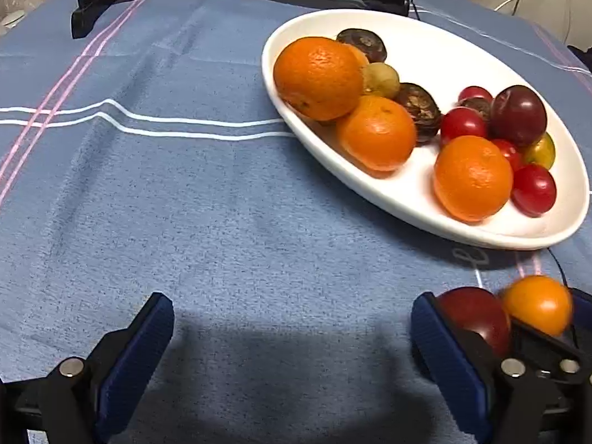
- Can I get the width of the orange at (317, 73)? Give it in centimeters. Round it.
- 4 cm
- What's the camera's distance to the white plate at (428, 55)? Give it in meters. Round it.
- 0.28 m
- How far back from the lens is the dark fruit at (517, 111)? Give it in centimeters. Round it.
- 17 cm
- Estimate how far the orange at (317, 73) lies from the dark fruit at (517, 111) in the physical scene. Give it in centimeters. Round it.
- 12 cm
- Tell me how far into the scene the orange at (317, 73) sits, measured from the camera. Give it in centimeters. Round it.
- 14 cm
